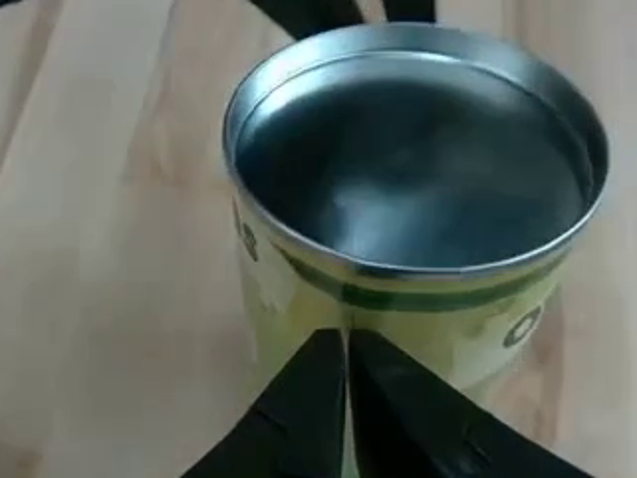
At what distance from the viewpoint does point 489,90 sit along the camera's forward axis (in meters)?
0.136

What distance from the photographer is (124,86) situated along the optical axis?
245mm

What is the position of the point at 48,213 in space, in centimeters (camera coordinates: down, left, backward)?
(-0.9, 9.2, -22.0)

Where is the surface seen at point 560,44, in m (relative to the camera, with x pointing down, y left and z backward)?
(-0.076, -0.095, -0.262)

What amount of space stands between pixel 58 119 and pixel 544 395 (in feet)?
0.628

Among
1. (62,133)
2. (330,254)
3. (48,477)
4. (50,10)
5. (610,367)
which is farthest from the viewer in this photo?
(50,10)

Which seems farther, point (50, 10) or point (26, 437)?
point (50, 10)

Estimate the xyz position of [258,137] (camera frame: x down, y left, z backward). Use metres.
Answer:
(-0.020, 0.012, -0.128)

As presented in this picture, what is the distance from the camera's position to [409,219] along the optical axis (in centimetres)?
12.4

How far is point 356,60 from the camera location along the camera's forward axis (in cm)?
14.0

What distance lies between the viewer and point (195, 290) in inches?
8.24

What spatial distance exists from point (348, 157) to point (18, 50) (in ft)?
0.596

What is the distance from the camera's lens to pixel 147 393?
0.193 m

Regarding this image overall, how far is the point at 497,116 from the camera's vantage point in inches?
5.27

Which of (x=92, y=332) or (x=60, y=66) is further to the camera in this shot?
(x=60, y=66)

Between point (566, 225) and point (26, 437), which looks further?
point (26, 437)

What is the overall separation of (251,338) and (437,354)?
96mm

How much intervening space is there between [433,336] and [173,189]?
0.137m

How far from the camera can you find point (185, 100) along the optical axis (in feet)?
0.798

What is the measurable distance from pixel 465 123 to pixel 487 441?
0.260 ft

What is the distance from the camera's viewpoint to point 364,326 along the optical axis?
0.114 meters

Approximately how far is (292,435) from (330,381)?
0.051ft

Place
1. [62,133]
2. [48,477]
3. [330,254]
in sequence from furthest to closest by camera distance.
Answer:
[62,133], [48,477], [330,254]
